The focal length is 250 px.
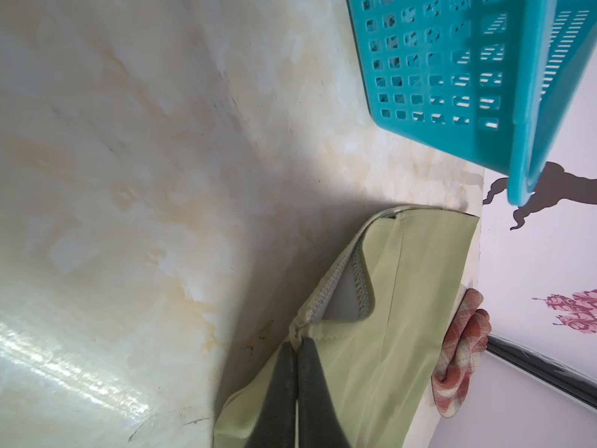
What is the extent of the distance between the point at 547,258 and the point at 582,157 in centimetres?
25.1

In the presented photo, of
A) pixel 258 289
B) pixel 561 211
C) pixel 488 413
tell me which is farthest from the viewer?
pixel 488 413

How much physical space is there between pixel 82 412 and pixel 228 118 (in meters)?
0.143

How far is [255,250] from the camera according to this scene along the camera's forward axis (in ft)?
0.505

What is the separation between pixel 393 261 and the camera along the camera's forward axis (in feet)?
0.897

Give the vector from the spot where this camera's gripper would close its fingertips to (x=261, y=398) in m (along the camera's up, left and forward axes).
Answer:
(-0.044, 0.018, 0.047)

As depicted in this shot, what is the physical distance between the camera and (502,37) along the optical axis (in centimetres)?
10.1

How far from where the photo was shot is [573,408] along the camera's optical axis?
72.7 centimetres

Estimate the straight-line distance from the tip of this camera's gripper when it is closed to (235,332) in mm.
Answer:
74

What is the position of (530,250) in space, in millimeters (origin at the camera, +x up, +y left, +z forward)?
(-55, -524, 582)

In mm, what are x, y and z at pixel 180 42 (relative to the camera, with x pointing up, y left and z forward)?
(72, 50, 102)

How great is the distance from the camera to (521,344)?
2.731ft

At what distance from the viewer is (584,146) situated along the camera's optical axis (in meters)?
0.405

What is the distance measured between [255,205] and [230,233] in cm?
2.1

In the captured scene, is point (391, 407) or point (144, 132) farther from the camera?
point (391, 407)

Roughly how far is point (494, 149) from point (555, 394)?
1021mm

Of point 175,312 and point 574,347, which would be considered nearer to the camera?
point 175,312

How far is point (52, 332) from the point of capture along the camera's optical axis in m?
0.097

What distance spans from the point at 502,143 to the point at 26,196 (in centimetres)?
20.2

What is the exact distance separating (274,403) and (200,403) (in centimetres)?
11.7

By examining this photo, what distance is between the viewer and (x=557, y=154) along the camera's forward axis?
1.415 feet

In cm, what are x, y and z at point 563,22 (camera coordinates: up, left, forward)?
(16.3, -22.9, 21.7)

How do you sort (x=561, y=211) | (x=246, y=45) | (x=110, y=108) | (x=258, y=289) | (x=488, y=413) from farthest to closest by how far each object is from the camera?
(x=488, y=413) > (x=561, y=211) > (x=258, y=289) > (x=246, y=45) > (x=110, y=108)

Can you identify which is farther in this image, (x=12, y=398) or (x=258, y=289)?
(x=258, y=289)

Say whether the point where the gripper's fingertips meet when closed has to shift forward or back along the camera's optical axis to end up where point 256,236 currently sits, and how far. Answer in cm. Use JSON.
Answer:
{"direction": "forward", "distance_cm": 5.5}

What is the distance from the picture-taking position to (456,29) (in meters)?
0.119

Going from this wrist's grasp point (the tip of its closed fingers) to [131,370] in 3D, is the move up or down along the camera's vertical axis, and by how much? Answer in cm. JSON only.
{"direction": "down", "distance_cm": 1.9}
